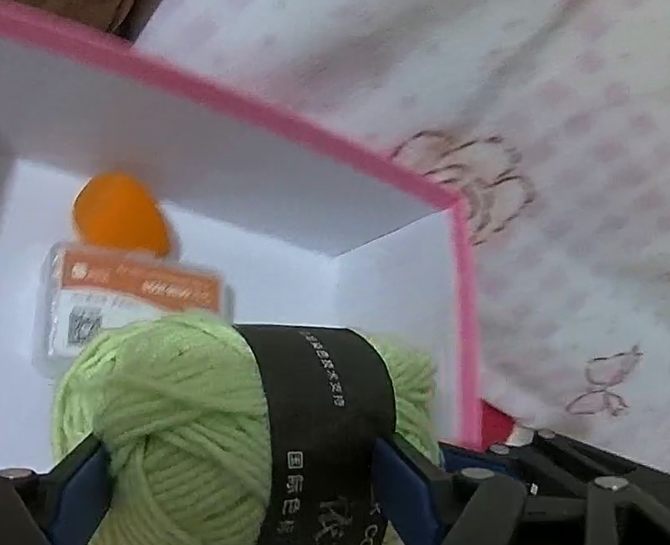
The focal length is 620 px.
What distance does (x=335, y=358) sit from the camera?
15.2cm

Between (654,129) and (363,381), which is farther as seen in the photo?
(654,129)

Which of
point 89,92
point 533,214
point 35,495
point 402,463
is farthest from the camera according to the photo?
point 533,214

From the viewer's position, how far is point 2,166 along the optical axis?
0.901 feet

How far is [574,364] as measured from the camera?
0.432 m

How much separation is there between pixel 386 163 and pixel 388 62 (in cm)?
4.9

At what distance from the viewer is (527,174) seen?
34.4cm

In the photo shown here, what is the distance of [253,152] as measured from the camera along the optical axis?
28.4 cm

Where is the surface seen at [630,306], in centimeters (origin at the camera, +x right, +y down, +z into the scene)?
(21.4, 2.1, 41.1)

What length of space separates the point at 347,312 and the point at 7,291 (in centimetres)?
19.9

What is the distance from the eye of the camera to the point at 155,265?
280 mm

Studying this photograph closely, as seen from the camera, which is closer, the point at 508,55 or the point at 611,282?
the point at 508,55

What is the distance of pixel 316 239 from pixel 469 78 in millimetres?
138

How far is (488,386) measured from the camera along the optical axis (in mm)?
453

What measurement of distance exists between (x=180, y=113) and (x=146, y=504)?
175mm

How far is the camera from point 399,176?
0.304 m

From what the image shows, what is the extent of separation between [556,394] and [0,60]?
0.422 meters

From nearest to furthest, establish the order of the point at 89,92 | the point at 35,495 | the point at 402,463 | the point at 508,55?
the point at 35,495, the point at 402,463, the point at 89,92, the point at 508,55

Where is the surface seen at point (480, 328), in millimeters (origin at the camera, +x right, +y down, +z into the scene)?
(102, 38, 425)

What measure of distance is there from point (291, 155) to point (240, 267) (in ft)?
0.304

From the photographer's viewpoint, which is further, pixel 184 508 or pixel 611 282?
pixel 611 282

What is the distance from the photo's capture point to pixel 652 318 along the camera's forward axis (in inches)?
16.31

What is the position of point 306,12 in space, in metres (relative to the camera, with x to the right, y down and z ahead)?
(-0.010, -0.117, 0.263)
